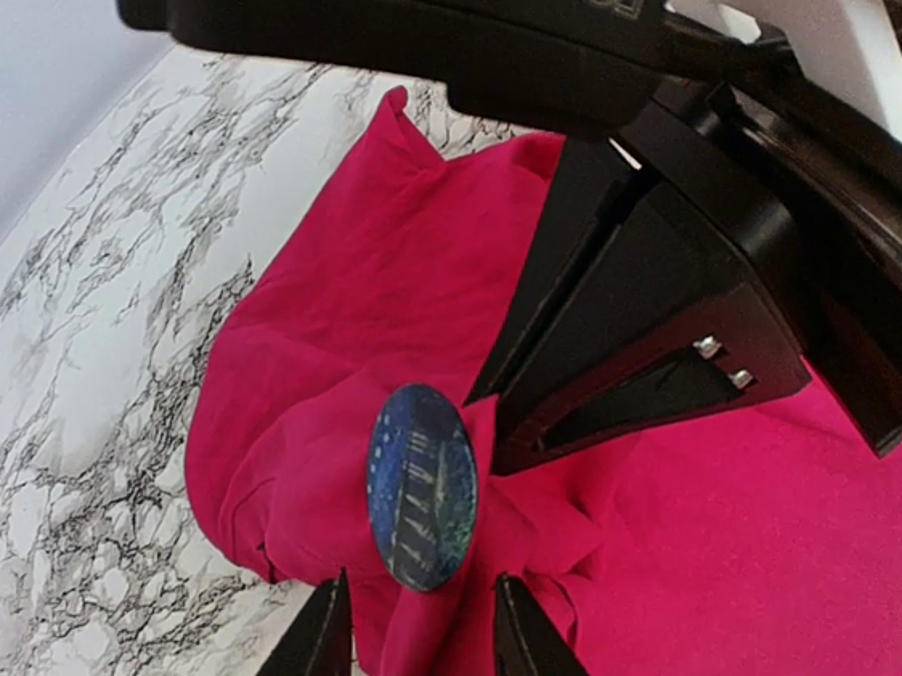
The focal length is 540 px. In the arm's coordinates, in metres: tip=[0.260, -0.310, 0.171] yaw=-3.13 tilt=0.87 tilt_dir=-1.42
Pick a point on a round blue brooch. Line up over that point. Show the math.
Round blue brooch: at (422, 464)
Spot straight below the gripper: (424, 600)
Error right in the image ≈ 0.000 m
Error up in the image ≈ 0.027 m
Image right, in the arm's axes = (cos(yaw), sin(yaw)) = (cos(-3.13), sin(-3.13)) = (-1.000, -0.012)
Image up, in the arm's axes = (-sin(yaw), cos(yaw)) = (0.012, -1.000)
Move = error right · image right + error up · image up = 0.000 · (-1.000, -0.012) + 0.027 · (0.012, -1.000) = (0.000, -0.027) m
Target = tip + move = (0.260, -0.310) + (0.000, -0.027) = (0.260, -0.337) m
Length of the move = √(0.000² + (-0.027)²) = 0.027 m
Lined up to begin with (within 0.02 m)? 0.027 ≥ 0.02, so no
